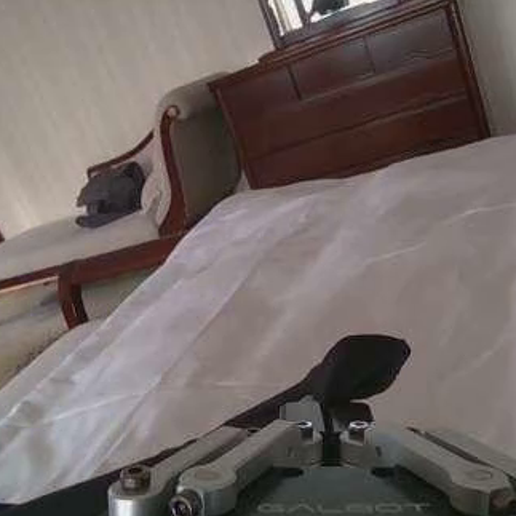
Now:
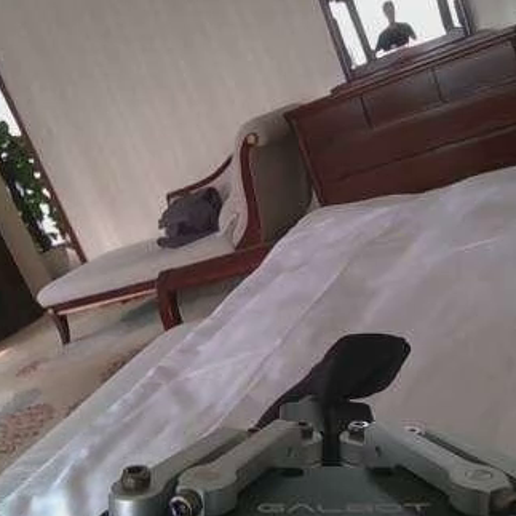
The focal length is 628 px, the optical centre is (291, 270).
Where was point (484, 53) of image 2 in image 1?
[417, 22]
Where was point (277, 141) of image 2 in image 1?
[200, 114]
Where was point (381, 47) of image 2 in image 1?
[315, 10]
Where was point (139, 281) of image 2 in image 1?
[56, 265]
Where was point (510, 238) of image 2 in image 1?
[434, 245]
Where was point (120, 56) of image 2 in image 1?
[31, 17]
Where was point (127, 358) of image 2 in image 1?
[43, 347]
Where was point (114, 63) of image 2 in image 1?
[24, 24]
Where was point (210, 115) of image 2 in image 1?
[131, 84]
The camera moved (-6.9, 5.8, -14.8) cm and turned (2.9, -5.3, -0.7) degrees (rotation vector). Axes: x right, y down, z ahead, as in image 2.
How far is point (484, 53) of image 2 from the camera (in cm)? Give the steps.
Same point in image 1: (417, 22)
Lens distortion: small
Without the rotation = (417, 22) rotated by (-2.9, 5.3, 0.7) degrees = (479, 55)
Shift in x = 479 − 484 = -5 px, too small to triangulate
Depth ≈ 270.9 cm
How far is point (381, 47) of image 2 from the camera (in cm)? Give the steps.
Same point in image 1: (315, 10)
Lens distortion: small
Without the rotation = (315, 10) rotated by (-2.9, 5.3, 0.7) degrees = (375, 45)
Shift in x = 375 − 381 = -6 px, too small to triangulate
Depth ≈ 327.6 cm
